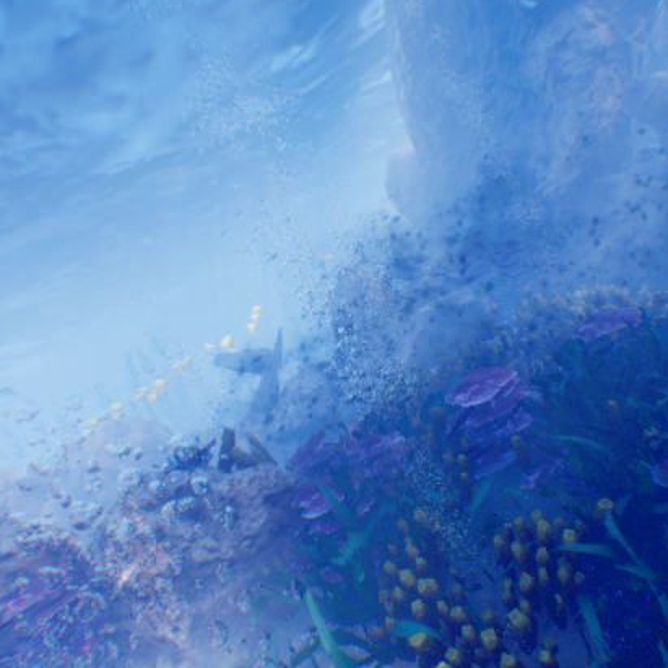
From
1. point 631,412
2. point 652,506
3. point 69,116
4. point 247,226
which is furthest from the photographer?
point 247,226

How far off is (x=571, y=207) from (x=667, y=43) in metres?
5.46

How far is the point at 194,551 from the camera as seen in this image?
20.1 feet

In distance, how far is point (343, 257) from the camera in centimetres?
5220

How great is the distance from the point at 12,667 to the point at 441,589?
16.7 ft

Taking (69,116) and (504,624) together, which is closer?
(504,624)

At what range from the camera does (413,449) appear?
22.8ft

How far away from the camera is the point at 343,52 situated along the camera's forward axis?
796 inches

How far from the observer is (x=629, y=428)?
19.4ft

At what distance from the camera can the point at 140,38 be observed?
1349 centimetres

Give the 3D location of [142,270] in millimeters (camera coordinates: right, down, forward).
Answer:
(-14451, -4952, 39702)

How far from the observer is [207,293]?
239ft

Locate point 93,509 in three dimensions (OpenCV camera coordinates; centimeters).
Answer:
(-687, 497, 1551)

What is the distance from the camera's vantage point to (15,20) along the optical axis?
10990mm

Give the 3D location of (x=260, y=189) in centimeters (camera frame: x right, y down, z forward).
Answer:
(-477, -966, 3400)

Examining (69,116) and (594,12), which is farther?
(69,116)

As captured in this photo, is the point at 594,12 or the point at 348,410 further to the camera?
the point at 348,410

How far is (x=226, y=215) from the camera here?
36175mm

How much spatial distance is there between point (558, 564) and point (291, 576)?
2698 millimetres

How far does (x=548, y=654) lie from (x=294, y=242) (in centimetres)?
4932

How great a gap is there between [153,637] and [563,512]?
15.4ft

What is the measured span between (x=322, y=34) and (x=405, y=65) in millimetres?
3894

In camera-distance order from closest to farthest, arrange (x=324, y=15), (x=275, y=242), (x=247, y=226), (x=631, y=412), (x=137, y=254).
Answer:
(x=631, y=412)
(x=324, y=15)
(x=137, y=254)
(x=247, y=226)
(x=275, y=242)
